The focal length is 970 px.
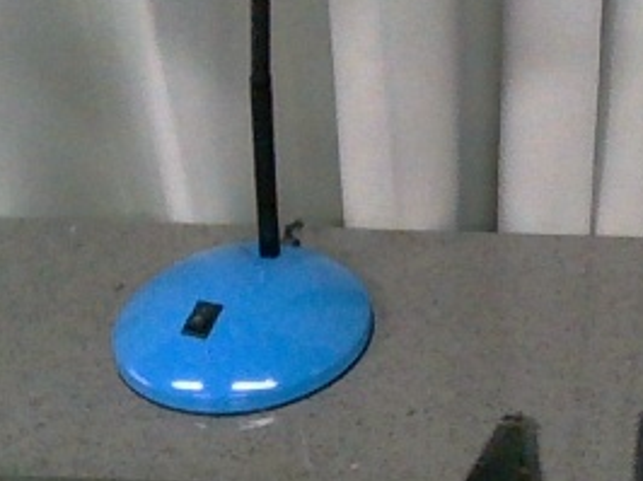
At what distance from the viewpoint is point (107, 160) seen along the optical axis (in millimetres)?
705

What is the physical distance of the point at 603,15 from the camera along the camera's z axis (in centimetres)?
52.7

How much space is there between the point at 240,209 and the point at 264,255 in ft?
0.36

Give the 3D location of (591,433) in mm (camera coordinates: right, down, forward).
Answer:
(130, 94, 453)

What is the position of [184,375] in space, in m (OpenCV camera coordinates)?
(-0.066, 0.067, 0.495)

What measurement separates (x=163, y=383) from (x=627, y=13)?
316 mm

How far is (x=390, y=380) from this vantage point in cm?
50.2

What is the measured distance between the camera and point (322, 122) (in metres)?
0.62

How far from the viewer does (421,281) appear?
57.9 cm

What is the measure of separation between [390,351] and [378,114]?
15.2cm

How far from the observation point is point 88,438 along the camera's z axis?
1.599 feet

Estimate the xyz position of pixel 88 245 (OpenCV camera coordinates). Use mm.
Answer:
(-145, 3, 645)

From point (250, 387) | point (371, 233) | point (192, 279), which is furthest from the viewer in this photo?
point (371, 233)

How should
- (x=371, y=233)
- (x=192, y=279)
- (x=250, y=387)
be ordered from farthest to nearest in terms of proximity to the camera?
(x=371, y=233) → (x=192, y=279) → (x=250, y=387)

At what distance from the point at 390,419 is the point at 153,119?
261 mm

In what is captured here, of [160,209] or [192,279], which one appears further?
[160,209]

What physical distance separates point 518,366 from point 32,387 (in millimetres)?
251

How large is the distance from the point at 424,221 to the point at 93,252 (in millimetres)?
210

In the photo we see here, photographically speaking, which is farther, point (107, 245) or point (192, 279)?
point (107, 245)

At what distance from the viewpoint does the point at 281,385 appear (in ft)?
1.60

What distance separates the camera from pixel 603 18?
1.730ft

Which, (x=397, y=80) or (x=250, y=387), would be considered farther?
(x=397, y=80)

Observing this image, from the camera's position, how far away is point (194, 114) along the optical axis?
61.9cm
